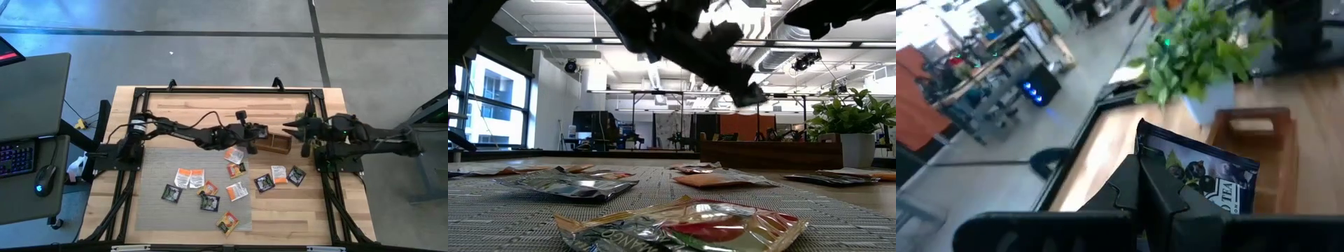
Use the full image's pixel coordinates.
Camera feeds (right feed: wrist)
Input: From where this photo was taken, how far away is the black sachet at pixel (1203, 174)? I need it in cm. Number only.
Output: 12
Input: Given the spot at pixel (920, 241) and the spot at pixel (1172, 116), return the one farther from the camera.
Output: spot at pixel (920, 241)
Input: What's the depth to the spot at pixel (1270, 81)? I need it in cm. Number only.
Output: 33
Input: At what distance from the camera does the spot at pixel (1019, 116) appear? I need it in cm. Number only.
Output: 367
